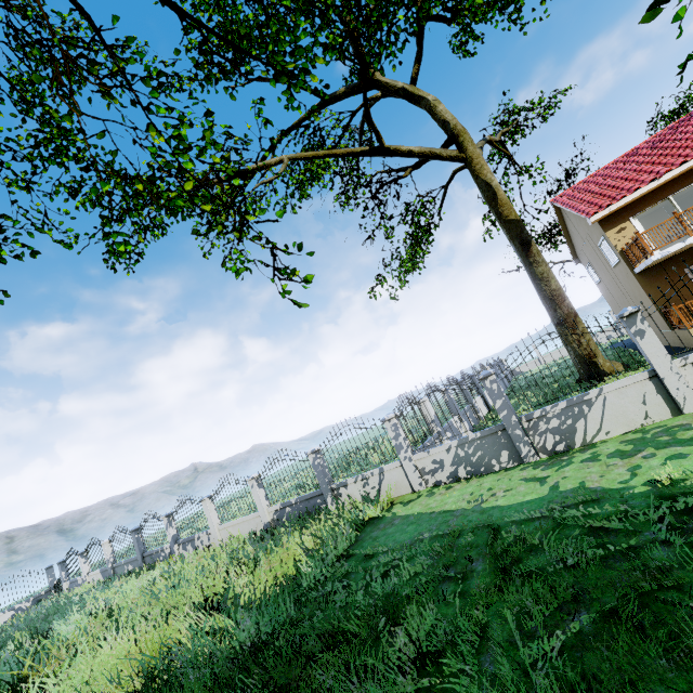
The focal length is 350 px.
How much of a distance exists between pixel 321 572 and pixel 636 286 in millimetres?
18096

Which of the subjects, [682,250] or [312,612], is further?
[682,250]

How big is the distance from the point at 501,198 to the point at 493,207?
0.49m

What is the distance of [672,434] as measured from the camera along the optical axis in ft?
20.3

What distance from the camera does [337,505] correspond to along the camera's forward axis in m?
11.1

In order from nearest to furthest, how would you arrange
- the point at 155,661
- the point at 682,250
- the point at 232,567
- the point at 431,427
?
the point at 155,661 → the point at 232,567 → the point at 431,427 → the point at 682,250

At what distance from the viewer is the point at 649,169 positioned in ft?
50.6

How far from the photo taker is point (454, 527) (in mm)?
6277

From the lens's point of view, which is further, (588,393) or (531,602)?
(588,393)

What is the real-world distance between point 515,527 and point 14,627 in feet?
79.7

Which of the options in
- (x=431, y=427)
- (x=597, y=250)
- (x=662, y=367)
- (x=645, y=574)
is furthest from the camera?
(x=597, y=250)

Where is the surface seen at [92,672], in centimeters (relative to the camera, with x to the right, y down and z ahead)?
(-450, 579, 614)

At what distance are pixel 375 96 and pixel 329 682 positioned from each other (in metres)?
24.9

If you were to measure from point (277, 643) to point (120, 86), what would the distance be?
1079 cm

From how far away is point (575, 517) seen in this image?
497 centimetres

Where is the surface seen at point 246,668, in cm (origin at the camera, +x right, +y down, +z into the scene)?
(-142, 458, 493)

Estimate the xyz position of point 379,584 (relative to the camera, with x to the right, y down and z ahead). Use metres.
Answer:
(0.51, 3.65, 5.32)

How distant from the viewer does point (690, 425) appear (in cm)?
628

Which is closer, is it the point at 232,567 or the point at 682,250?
the point at 232,567

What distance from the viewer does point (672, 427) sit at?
257 inches

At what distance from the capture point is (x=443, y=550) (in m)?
5.60

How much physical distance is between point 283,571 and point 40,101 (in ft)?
60.6

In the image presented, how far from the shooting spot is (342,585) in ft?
20.2
